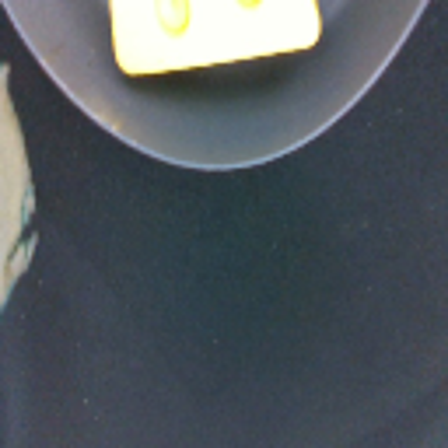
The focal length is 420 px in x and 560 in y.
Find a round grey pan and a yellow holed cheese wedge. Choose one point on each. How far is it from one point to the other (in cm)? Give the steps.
Round grey pan: at (246, 124), depth ≈ 11.5 cm
Yellow holed cheese wedge: at (215, 33), depth ≈ 10.8 cm
Gap in the image plane ≈ 1.8 cm
Depth gap = 11.5 - 10.8 = 0.7 cm
Distance = sqrt(gap in the image plane^2 + depth gap^2) = sqrt(1.8^2 + 0.7^2) = 1.9 cm
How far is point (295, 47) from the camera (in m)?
0.111
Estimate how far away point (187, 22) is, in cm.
10.7
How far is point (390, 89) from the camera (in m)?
0.132
